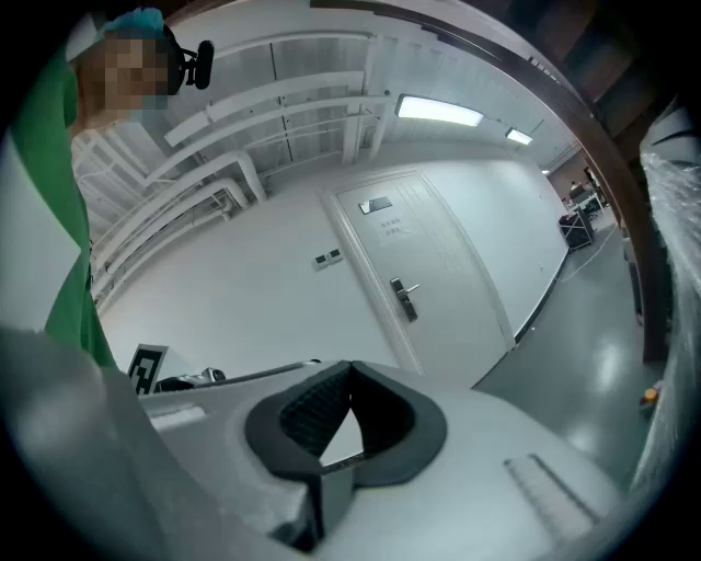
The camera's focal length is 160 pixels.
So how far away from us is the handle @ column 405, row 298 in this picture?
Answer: The camera is 1163 mm from the handle @ column 405, row 298.
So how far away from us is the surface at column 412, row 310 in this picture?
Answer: The camera is 1146 mm from the surface at column 412, row 310.
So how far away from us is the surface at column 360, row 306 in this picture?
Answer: The camera is 1115 mm from the surface at column 360, row 306.
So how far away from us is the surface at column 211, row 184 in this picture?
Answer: The camera is 880 mm from the surface at column 211, row 184.
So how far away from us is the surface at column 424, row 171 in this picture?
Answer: The camera is 1513 mm from the surface at column 424, row 171.
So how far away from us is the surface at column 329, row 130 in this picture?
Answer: The camera is 1054 mm from the surface at column 329, row 130.
